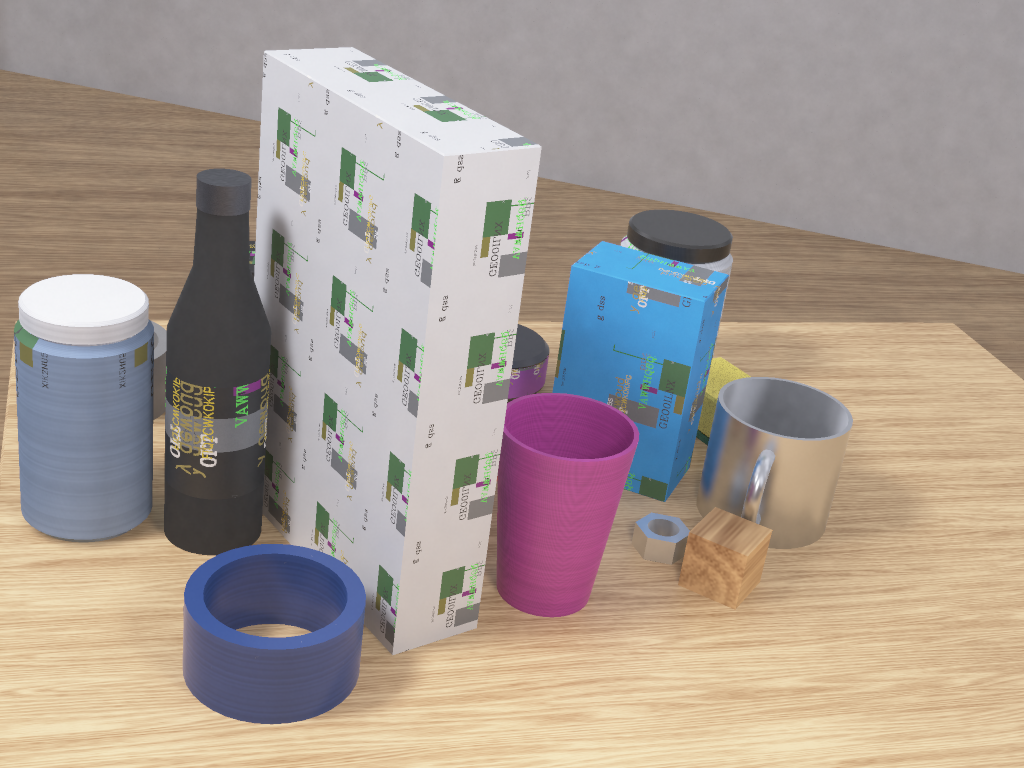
How far back from the lens is the box near (643, 351)?
(A) 94.2 centimetres
(B) 159.8 centimetres
(C) 32.7 centimetres
(D) 55.5 centimetres
Answer: (A)
distance camera the bottle near (217, 381)
(A) 38.3 centimetres
(B) 55.5 centimetres
(C) 26.4 centimetres
(D) 80.4 centimetres
Answer: (D)
Assess if the point at (725, 540) is at a larger distance from the camera than the point at (82, 762).
(A) Yes
(B) No
Answer: (A)
What is the distance between the camera and the jar near (85, 406)?
(A) 115.9 centimetres
(B) 80.5 centimetres
(C) 166.8 centimetres
(D) 55.9 centimetres
Answer: (B)
Which is the far one, the point at (529, 39) or the point at (775, 481)?
(A) the point at (529, 39)
(B) the point at (775, 481)
Answer: (A)
The point at (647, 659) nearer to the lens than the point at (251, 229)?
(A) Yes
(B) No
Answer: (A)
